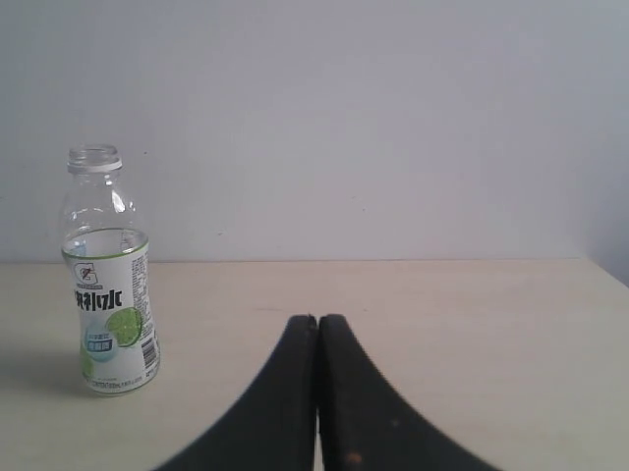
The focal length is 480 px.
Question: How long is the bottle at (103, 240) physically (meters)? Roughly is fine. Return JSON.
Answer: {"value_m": 0.23}

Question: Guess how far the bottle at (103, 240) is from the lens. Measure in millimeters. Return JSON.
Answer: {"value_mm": 401}

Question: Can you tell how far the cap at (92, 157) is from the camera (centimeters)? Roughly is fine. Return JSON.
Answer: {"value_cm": 39}

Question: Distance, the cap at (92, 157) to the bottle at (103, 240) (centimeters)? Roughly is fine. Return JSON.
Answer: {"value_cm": 7}

